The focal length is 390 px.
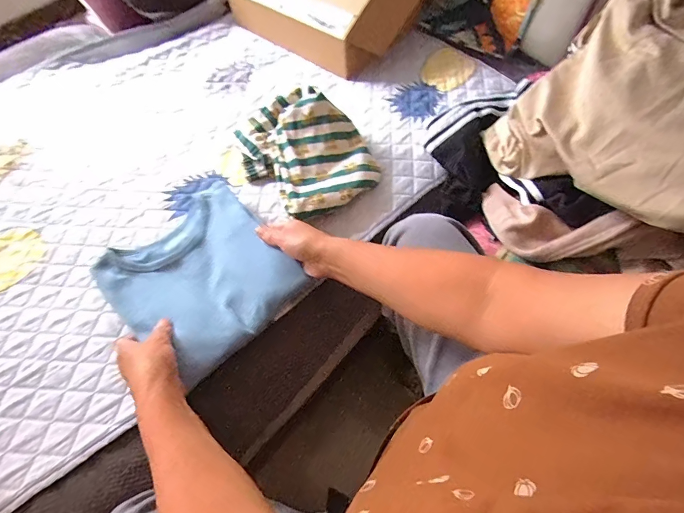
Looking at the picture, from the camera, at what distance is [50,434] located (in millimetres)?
481

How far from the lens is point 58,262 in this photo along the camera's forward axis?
2.014ft

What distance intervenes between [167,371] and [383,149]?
499 millimetres

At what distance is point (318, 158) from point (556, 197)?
37.0cm

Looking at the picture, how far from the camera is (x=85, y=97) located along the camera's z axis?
83.8 centimetres

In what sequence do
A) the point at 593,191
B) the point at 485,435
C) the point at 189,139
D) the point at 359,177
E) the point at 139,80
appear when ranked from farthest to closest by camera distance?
1. the point at 139,80
2. the point at 189,139
3. the point at 359,177
4. the point at 593,191
5. the point at 485,435

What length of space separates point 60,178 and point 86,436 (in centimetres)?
46.3

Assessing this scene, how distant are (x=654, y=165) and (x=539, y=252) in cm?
17.0

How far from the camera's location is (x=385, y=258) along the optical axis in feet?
1.521

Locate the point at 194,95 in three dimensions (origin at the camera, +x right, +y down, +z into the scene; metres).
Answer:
(-0.305, -0.332, 0.812)

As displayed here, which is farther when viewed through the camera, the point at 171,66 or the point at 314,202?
the point at 171,66

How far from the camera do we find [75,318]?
56.5 centimetres

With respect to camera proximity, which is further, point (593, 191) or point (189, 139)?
point (189, 139)

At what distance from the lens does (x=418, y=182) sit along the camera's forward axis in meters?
0.678

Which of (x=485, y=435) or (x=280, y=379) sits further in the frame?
(x=280, y=379)

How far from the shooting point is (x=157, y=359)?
17.21 inches

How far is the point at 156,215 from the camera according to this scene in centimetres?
66.1

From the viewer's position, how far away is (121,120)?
0.786m

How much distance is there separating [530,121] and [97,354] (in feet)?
2.288

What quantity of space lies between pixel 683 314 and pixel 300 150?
1.770ft

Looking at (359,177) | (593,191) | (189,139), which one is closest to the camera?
(593,191)

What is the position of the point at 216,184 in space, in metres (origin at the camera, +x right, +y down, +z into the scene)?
(-0.206, -0.119, 0.649)

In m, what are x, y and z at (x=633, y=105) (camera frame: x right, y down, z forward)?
(0.374, -0.194, 0.506)
